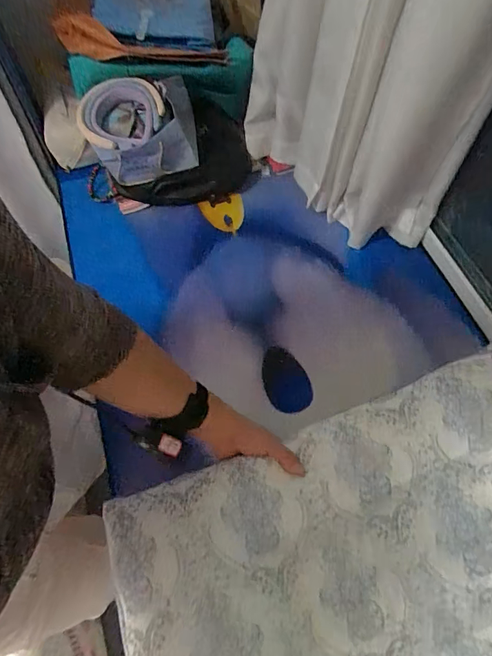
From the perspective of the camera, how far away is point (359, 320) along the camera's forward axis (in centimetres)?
85.0

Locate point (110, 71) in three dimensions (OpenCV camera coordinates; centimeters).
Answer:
(-27.6, -52.0, 85.9)

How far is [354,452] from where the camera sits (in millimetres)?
553

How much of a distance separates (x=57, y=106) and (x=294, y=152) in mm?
559

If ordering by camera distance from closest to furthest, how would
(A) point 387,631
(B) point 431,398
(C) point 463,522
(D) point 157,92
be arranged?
(A) point 387,631, (C) point 463,522, (B) point 431,398, (D) point 157,92

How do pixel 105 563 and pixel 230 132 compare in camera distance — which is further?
pixel 230 132

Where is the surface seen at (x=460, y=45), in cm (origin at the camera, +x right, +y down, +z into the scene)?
(31.0, -41.0, 61.4)

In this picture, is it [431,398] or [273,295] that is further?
[273,295]

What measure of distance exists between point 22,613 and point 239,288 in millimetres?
657

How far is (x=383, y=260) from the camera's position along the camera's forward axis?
91.3 centimetres

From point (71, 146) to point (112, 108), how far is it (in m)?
0.188

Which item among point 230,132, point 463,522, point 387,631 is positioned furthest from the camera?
point 230,132

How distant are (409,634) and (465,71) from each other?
2.515 feet

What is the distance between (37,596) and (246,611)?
31.5cm

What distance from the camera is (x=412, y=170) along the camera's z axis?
803 millimetres

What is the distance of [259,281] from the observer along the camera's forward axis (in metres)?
0.934

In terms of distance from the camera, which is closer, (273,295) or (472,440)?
(472,440)

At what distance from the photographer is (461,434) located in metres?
0.552

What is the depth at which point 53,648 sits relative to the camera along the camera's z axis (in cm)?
69.9

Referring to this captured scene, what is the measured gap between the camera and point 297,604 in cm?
47.4

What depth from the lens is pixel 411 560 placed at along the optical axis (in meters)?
0.505

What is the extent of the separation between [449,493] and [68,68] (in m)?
1.046

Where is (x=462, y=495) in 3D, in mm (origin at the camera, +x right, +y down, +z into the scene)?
(271, 209, 529)
